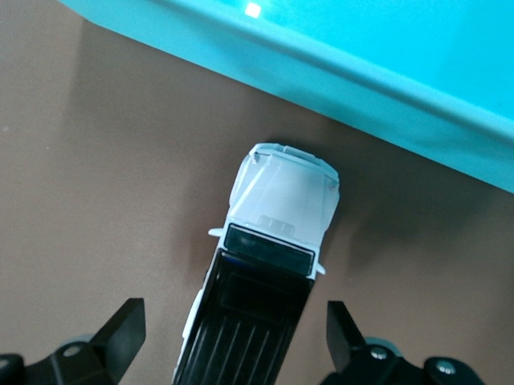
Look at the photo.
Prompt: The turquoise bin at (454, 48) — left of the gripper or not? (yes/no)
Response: No

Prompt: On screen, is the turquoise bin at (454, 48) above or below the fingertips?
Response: Above

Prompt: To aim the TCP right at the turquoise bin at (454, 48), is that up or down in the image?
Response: Up

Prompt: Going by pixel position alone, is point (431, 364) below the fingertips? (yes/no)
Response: Yes

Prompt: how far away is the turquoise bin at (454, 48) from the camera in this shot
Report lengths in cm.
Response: 16 centimeters

